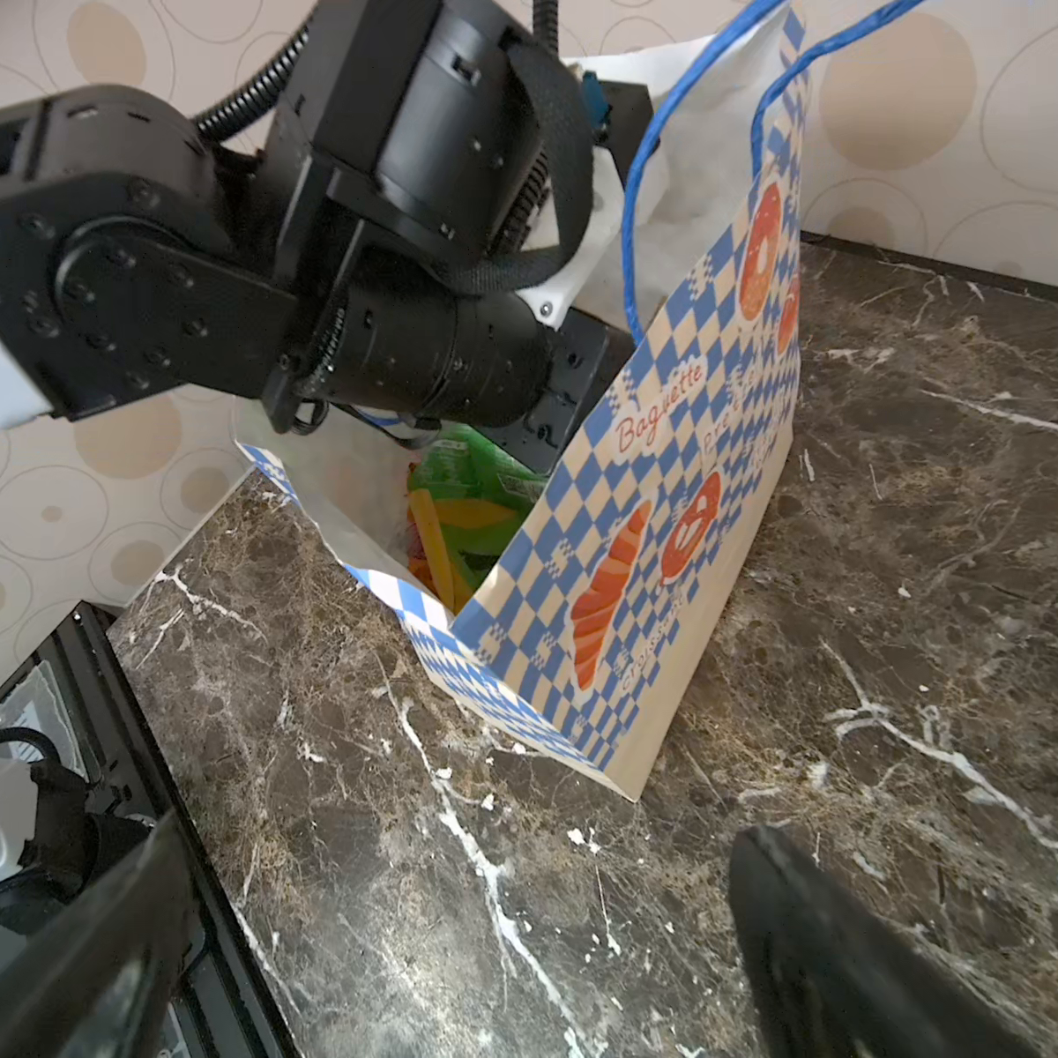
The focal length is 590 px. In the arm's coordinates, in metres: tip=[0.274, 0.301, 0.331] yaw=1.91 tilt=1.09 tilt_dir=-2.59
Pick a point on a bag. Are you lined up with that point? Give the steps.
Bag: at (572, 648)
Going straight down, the gripper lands at: (665, 917)
Offset right in the picture ≈ -0.001 m
Offset up in the picture ≈ 0.080 m
Picture right, in the arm's axes = (cos(yaw), sin(yaw)) = (cos(1.91), sin(1.91)) = (-0.333, 0.943)
Picture up, in the arm's axes = (-sin(yaw), cos(yaw)) = (-0.943, -0.333)
Move = offset right × picture right + offset up × picture up = -0.001 × (-0.333, 0.943) + 0.080 × (-0.943, -0.333) = (-0.075, -0.028) m
New position = tip + move = (0.274, 0.301) + (-0.075, -0.028) = (0.199, 0.273) m
Distance to move = √((-0.075)² + (-0.028)²) = 0.080 m
Lined up (within 0.02 m)? 0.080 ≥ 0.02, so no
